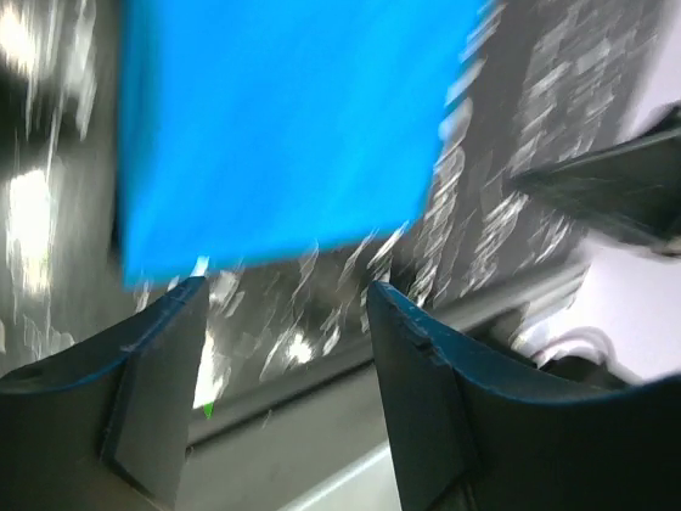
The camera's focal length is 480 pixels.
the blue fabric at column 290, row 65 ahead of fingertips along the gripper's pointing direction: 13.6 centimetres.
